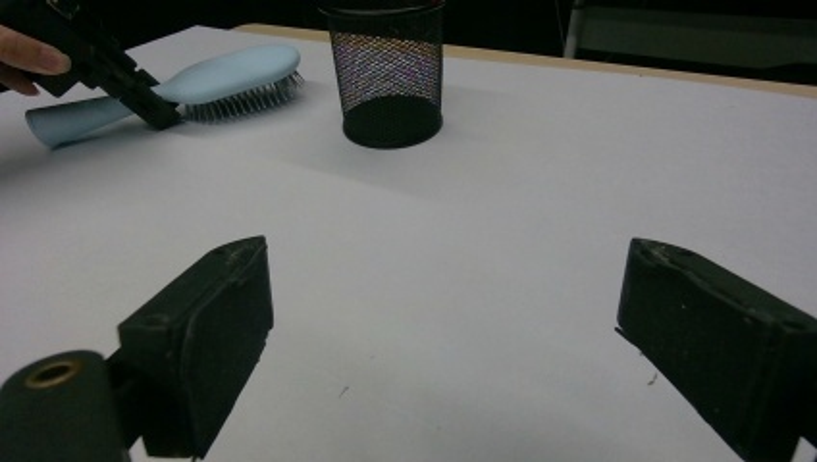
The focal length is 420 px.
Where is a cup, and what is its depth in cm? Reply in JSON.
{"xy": [384, 31], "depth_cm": 26.5}
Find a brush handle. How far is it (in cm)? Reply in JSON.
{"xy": [60, 122], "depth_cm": 34.6}
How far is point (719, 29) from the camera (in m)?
1.355
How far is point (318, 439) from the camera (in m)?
0.163
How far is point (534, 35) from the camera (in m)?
1.715
